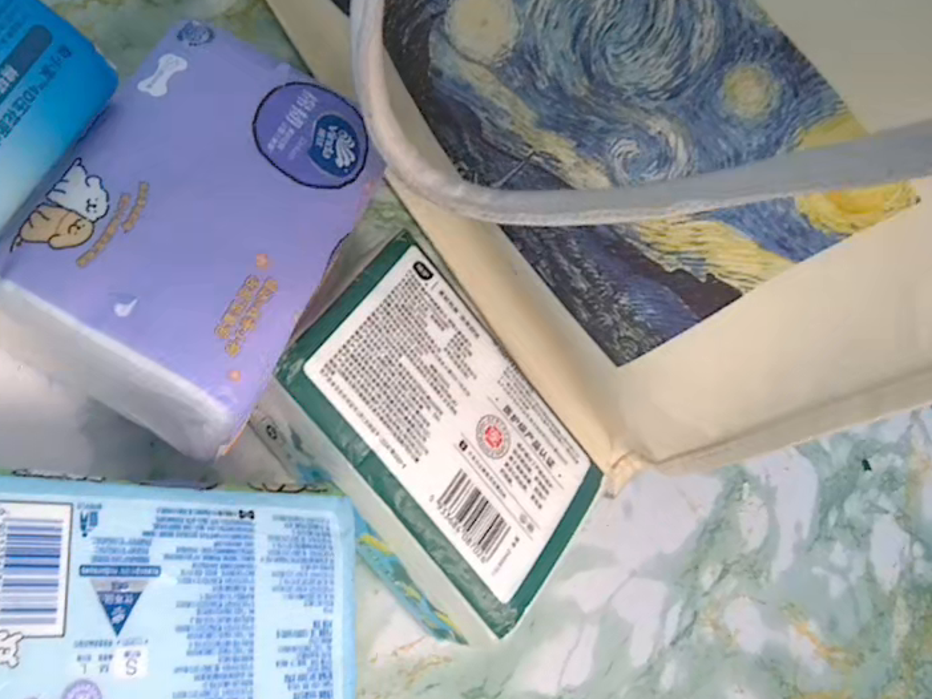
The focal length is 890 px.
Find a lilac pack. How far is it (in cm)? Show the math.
Position in the image: (153, 278)
Edge pixels: (87, 390), (280, 63)
Size in pixels = √((280 − 87)² + (390 − 63)²) = 380 px
True size ≈ 13.8 cm
Depth = focal length × true size ÷ size in pixels = 890 × 13.8 ÷ 380 = 32.3 cm
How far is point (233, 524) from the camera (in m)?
0.303
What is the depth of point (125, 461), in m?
0.347
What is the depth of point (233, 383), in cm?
29.2
